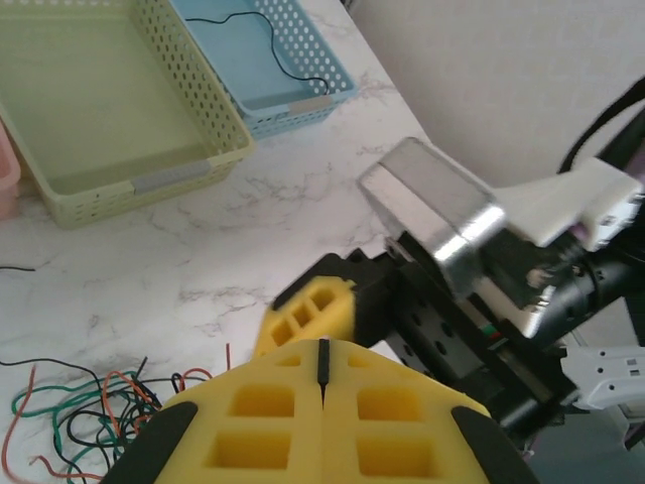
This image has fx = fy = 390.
lens-to-pixel (581, 466) distance (m) = 0.591
pixel (298, 294) to pixel (592, 305) straight line (m) = 0.133
dist pixel (118, 91) to pixel (191, 119) (m) = 0.089
measured distance pixel (384, 43) to pixel (581, 466) (m) = 0.849
measured depth of pixel (592, 305) (m) = 0.177
